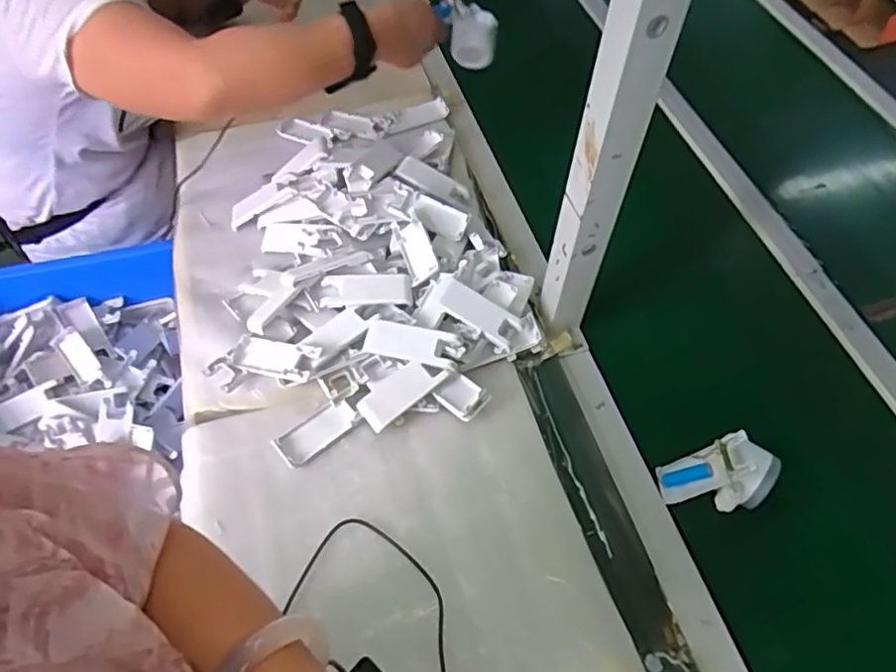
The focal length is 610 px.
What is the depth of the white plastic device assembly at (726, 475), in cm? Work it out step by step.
Edge pixels: (666, 504), (772, 453)
Actual size ≈ 11.6 cm
Size in the image = √((772 - 666)² + (504 - 453)²) = 118 px
Distance = focal length × actual size / size in the image = 610 × 11.6 / 118 = 60.0 cm
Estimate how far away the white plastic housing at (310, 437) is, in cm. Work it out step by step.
Edge pixels: (281, 456), (354, 410)
Actual size ≈ 8.9 cm
Size in the image = √((354 - 281)² + (456 - 410)²) = 86 px
Distance = focal length × actual size / size in the image = 610 × 8.9 / 86 = 63.1 cm
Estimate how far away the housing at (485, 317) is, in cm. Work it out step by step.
Edge pixels: (441, 282), (520, 331)
Actual size ≈ 10.2 cm
Size in the image = √((520 - 441)² + (331 - 282)²) = 93 px
Distance = focal length × actual size / size in the image = 610 × 10.2 / 93 = 66.9 cm
